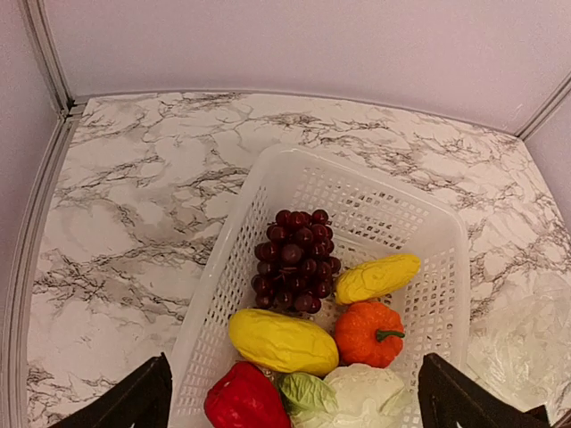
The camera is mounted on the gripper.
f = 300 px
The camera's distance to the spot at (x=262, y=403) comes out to 0.227 meters.
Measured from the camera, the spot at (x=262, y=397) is 0.231 meters away.
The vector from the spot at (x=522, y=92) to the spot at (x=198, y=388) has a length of 0.917 meters.
